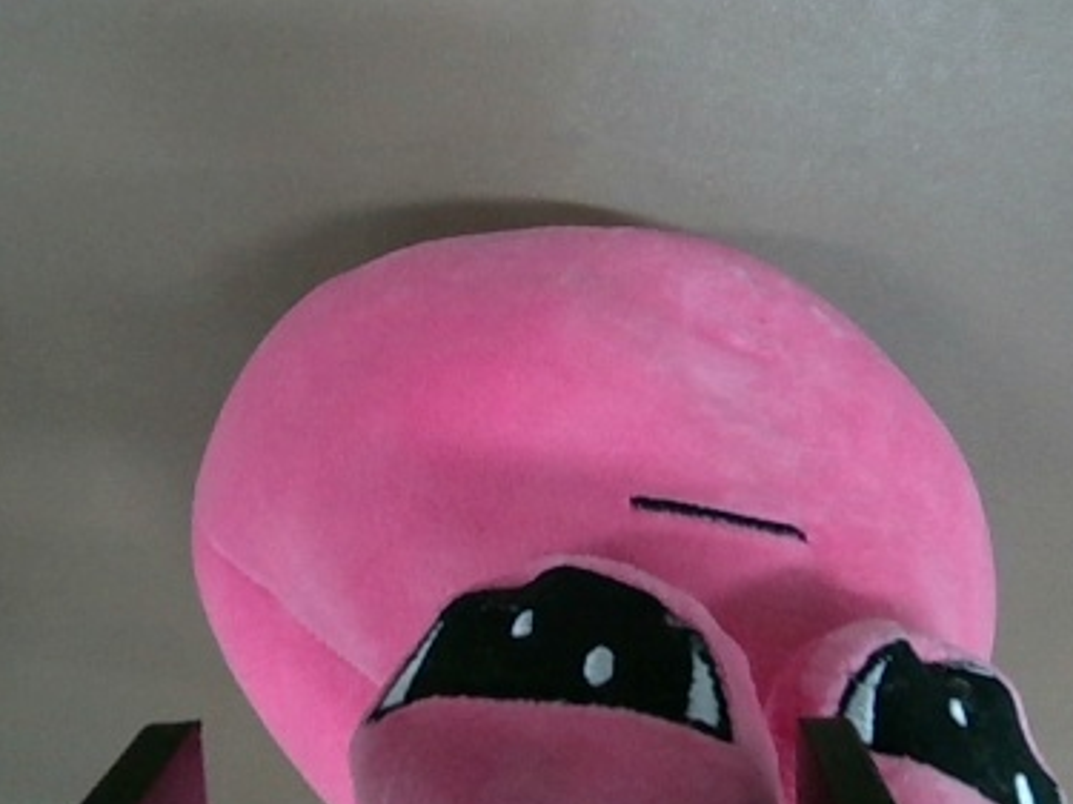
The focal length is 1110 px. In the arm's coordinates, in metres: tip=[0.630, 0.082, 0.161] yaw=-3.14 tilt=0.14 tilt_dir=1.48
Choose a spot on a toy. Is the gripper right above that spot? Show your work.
Toy: at (576, 510)
Spot straight below the gripper: (500, 748)
Error right in the image ≈ 0.012 m
Error up in the image ≈ 0.023 m
Image right, in the arm's axes = (cos(yaw), sin(yaw)) = (cos(-3.14), sin(-3.14)) = (-1.000, -0.002)
Image up, in the arm's axes = (-sin(yaw), cos(yaw)) = (0.002, -1.000)
Move = error right × image right + error up × image up = 0.012 × (-1.000, -0.002) + 0.023 × (0.002, -1.000) = (-0.012, -0.023) m
Goal = tip + move = (0.630, 0.082) + (-0.012, -0.023) = (0.618, 0.059) m
Length of the move = √((-0.012)² + (-0.023)²) = 0.026 m
Lined up (within 0.02 m)? 0.026 ≥ 0.02, so no
